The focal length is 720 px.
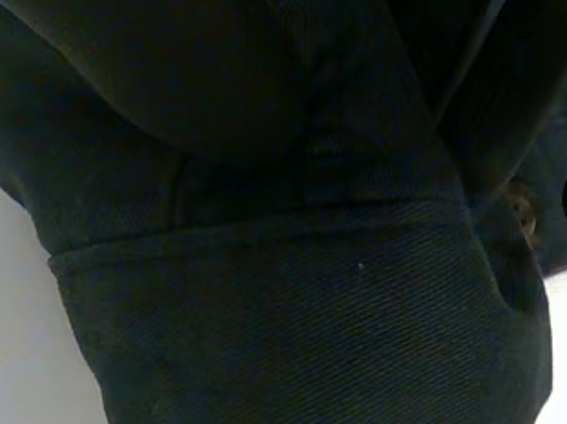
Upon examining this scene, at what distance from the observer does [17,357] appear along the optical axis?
0.431 ft

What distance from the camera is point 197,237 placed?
0.103m

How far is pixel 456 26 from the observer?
131 millimetres

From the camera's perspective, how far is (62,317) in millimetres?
135

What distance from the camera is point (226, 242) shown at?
101 millimetres

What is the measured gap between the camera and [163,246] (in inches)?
4.10

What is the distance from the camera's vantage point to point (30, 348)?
0.434ft

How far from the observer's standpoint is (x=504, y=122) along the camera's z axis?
0.127m

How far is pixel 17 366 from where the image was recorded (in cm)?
13.1
